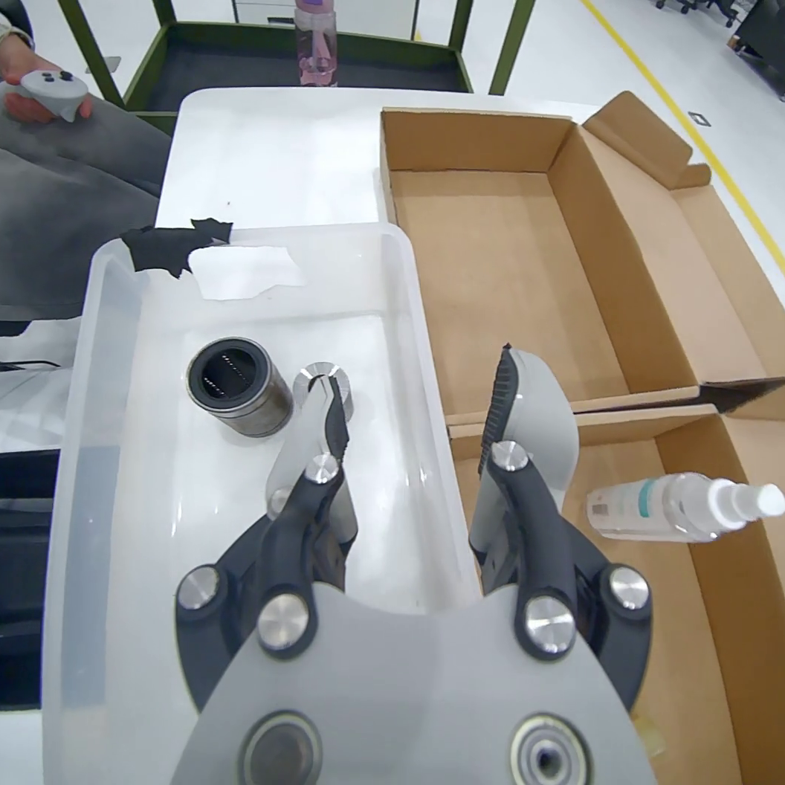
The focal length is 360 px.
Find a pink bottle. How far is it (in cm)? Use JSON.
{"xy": [314, 45], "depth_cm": 63.4}
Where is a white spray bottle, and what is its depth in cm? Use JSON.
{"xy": [682, 506], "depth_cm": 19.4}
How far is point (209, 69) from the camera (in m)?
0.70
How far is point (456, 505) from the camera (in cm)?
18.6
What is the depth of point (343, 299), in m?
0.31
